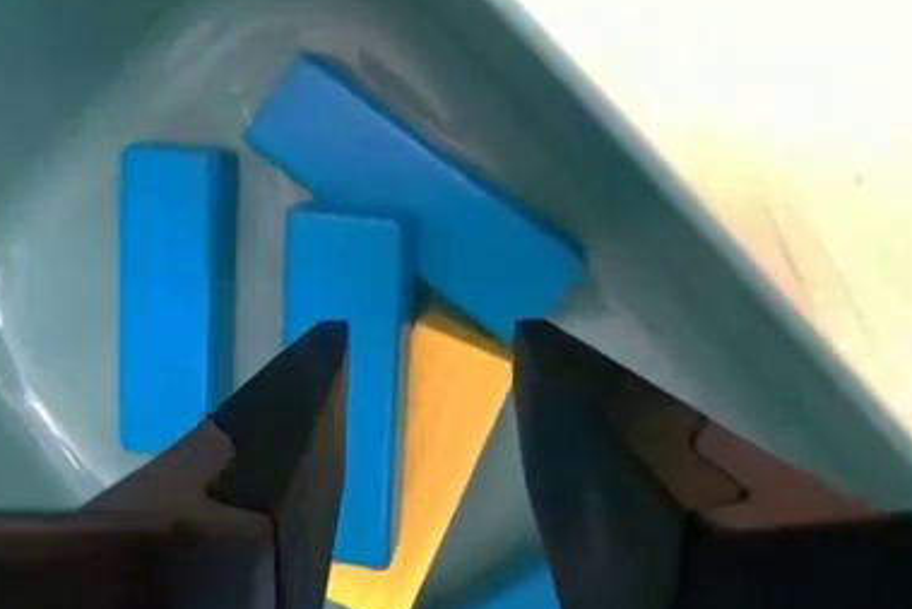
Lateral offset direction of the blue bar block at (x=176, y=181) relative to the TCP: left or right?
left
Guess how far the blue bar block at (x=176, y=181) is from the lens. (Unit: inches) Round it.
7 inches
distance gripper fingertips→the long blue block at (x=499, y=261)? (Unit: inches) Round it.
2 inches
